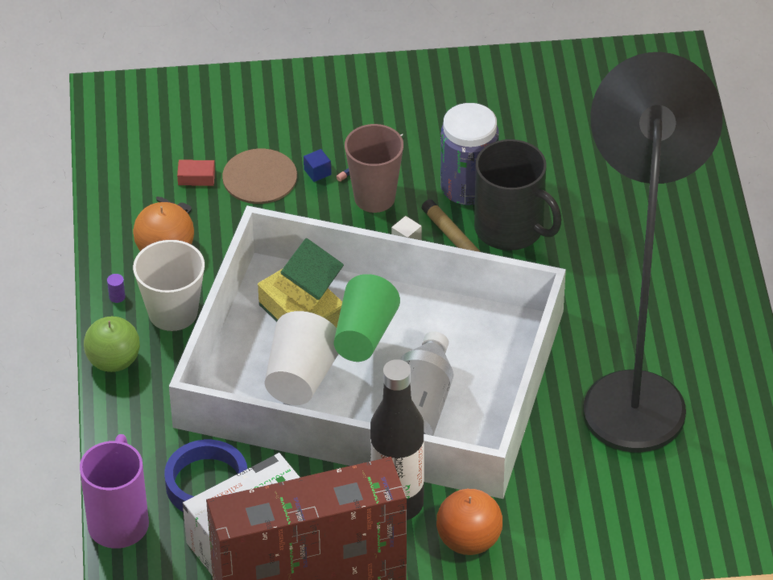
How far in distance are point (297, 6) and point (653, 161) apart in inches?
73.57

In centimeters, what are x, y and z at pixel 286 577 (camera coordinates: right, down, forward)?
(-10.9, 31.2, 315.6)

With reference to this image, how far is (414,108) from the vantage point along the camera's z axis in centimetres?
376.6

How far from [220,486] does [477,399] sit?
355 millimetres

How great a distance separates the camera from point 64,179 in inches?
183.52

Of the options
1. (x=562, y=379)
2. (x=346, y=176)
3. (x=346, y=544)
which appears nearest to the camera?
(x=346, y=544)

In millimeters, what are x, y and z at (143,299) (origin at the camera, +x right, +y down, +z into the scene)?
(-292, 11, 3485)

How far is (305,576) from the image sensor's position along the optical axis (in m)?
3.165

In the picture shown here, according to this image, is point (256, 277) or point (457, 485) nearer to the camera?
point (457, 485)

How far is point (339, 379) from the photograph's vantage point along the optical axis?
345.2cm

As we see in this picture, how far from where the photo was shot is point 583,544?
3290 millimetres

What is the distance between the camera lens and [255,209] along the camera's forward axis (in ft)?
11.623

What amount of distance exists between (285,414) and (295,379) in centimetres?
5.8

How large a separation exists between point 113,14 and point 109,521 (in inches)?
71.93

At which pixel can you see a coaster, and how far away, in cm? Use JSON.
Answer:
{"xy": [259, 176], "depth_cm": 368.0}

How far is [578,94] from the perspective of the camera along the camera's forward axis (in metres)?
3.782

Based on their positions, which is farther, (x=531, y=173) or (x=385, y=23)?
(x=385, y=23)

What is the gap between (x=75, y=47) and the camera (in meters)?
4.868
